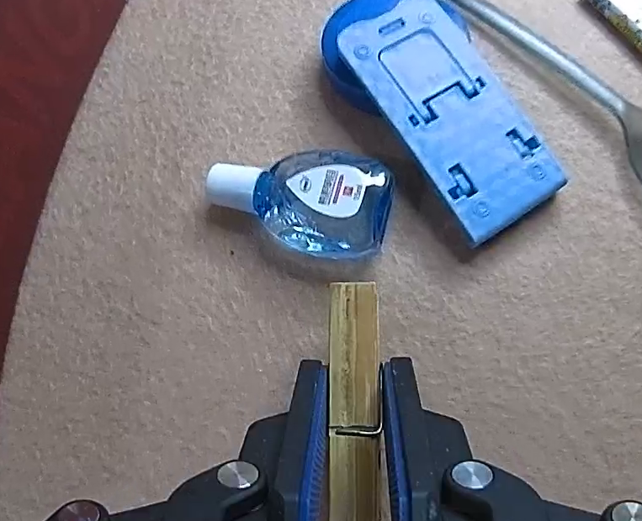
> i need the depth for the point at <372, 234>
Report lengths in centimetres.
14.1cm
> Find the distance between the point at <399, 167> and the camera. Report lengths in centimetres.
15.8cm
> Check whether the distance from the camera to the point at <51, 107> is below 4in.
nope
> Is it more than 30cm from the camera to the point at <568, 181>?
nope
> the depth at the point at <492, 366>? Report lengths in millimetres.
138mm
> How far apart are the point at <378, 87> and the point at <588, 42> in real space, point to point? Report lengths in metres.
0.089m
